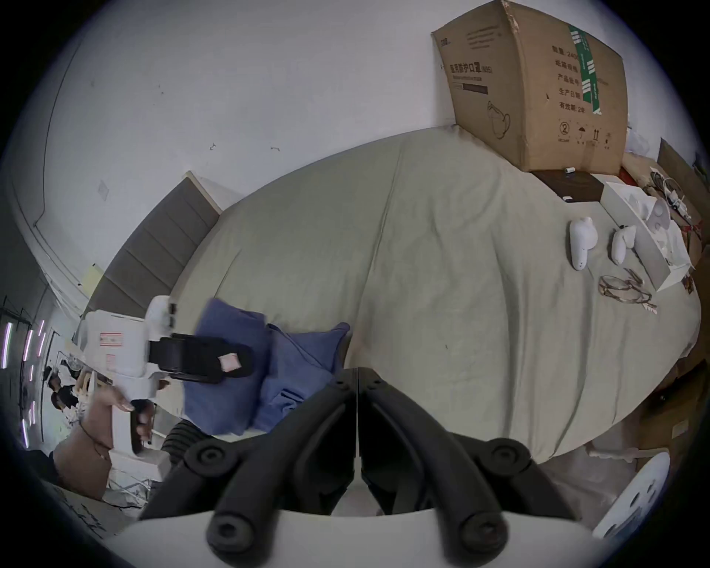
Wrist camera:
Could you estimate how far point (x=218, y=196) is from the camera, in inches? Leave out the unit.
44

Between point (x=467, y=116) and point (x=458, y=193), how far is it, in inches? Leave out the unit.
22

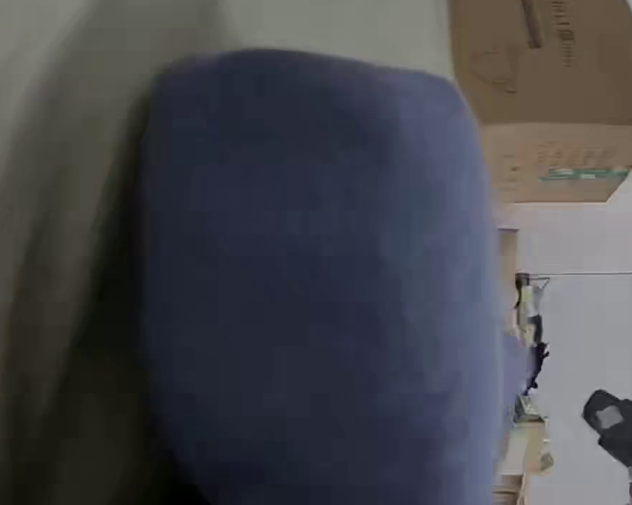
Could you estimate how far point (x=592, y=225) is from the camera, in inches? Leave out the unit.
104

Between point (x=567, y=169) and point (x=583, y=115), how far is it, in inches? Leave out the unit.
8

